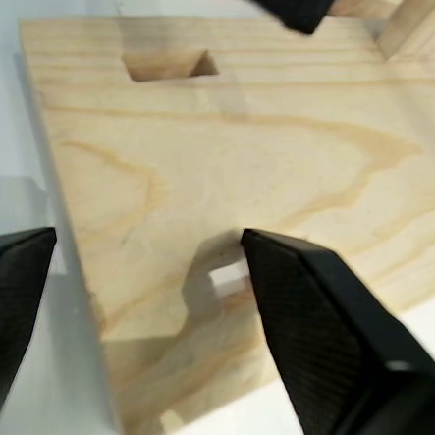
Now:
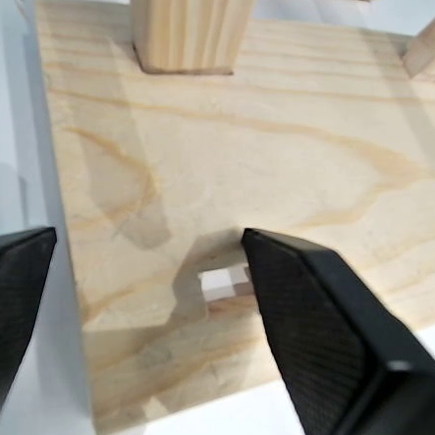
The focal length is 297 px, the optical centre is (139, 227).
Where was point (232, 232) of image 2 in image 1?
moved
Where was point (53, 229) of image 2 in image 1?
on the gripper
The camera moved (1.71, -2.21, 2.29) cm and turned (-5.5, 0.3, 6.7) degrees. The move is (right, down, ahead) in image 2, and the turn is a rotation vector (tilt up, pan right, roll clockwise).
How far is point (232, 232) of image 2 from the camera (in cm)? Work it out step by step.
Same point in image 1: it moved, so can't triangulate
Estimated depth ≈ 10.3 cm
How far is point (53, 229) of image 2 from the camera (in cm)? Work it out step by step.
Same point in image 1: it moves with the camera, so can't triangulate
Estimated depth ≈ 9.6 cm
